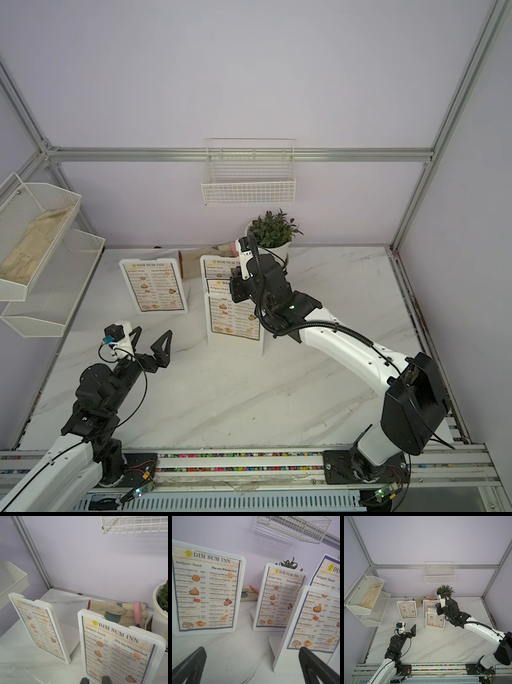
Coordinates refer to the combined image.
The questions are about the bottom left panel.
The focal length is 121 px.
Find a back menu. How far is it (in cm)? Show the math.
Position in the image: (116, 654)
Edges: (80, 645), (154, 675)
Size in pixels = sqrt((154 - 80)^2 + (675 - 645)^2) = 80 px
Real size: about 16.5 cm
Depth = focal length * real size / size in pixels = 121 * 16.5 / 80 = 25.0 cm
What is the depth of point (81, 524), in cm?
42.3
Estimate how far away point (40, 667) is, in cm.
41.8
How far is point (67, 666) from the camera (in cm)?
40.1
